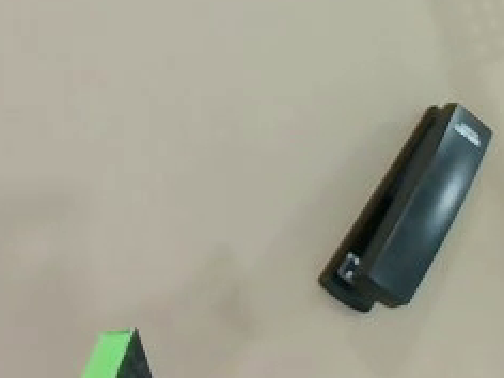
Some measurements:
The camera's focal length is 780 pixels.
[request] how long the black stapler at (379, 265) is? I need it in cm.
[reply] Roughly 12.0 cm.
